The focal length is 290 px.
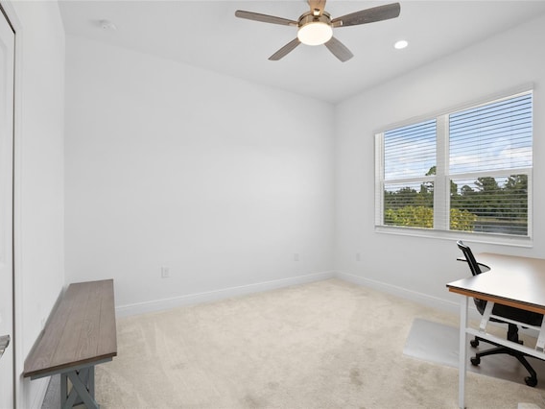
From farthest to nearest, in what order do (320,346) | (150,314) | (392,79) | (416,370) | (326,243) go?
(326,243) → (392,79) → (150,314) → (320,346) → (416,370)

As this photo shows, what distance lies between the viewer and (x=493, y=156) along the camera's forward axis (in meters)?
3.02

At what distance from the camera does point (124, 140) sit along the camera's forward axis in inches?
129

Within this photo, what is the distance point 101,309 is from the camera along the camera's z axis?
7.51ft

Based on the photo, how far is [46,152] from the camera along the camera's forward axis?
215 centimetres

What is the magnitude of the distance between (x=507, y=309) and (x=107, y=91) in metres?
4.18

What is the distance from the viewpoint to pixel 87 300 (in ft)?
8.16

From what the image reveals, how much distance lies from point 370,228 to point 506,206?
5.59 ft

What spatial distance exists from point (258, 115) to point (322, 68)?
1083 millimetres

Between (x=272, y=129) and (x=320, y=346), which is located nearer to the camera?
(x=320, y=346)

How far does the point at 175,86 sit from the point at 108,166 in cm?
123

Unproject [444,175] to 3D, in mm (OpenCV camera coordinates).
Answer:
(2096, -357, 3460)

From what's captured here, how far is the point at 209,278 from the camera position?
149 inches

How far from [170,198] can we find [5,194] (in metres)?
2.22

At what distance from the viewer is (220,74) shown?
12.7 ft

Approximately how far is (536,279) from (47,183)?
3562mm

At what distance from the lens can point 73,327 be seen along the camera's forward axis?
199 cm

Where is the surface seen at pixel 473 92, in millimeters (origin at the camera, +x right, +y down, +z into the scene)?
(2209, -1227, 3117)

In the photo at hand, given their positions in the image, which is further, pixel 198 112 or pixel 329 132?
pixel 329 132

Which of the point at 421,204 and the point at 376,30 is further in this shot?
the point at 421,204

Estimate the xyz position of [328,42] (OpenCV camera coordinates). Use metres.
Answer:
(0.50, -1.43, 2.55)

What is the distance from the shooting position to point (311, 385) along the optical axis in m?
2.01

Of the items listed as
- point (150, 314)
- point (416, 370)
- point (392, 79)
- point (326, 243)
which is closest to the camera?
point (416, 370)
